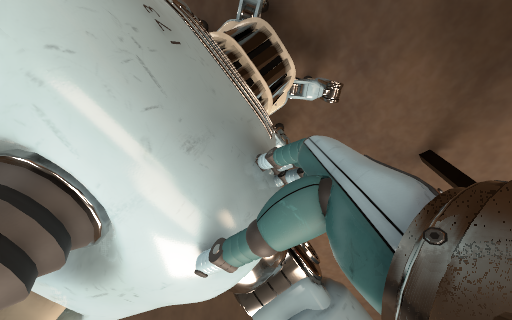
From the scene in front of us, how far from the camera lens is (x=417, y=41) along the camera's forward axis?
2.380 feet

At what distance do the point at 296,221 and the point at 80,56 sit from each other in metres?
0.130

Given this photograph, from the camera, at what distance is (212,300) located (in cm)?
129.2

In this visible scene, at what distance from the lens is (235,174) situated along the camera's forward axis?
14.0cm

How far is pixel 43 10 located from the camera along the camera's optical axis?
90 mm

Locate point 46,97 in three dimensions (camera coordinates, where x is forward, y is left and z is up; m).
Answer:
(0.089, 0.097, 0.029)

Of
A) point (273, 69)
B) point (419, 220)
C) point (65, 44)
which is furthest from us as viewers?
point (273, 69)

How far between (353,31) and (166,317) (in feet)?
5.341

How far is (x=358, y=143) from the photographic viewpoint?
95.2 centimetres

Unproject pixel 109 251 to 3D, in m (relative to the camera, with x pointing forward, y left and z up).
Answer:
(0.134, 0.102, -0.064)

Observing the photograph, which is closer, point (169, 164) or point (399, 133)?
point (169, 164)

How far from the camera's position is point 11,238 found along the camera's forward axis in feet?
0.297

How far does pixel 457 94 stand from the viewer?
2.591ft

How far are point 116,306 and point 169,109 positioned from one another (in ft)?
0.551

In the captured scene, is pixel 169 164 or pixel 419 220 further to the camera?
pixel 169 164

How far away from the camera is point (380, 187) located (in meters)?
0.062

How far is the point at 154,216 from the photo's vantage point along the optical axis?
11.1 centimetres

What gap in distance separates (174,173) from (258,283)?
14.6cm

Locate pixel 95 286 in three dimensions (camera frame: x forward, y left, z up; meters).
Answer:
(0.140, 0.117, -0.092)

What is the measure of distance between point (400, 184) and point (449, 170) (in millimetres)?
1033

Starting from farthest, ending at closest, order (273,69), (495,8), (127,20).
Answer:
(495,8), (273,69), (127,20)

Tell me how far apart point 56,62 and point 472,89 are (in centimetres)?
120.6

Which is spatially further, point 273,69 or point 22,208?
point 273,69
